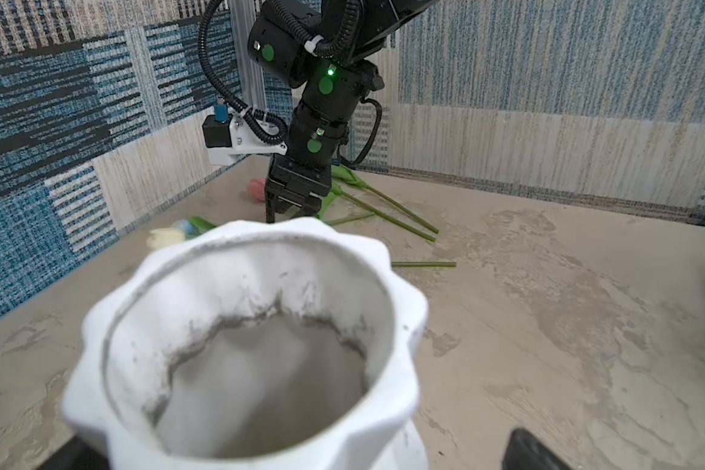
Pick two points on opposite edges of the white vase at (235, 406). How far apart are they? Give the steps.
True size ≈ 5.8 cm
Endpoints: (63, 407), (416, 406)
Apparent size = √((416 − 63)² + (407 − 406)²) = 353 px
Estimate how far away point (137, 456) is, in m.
0.060
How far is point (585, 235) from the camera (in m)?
0.508
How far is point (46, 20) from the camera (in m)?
0.500
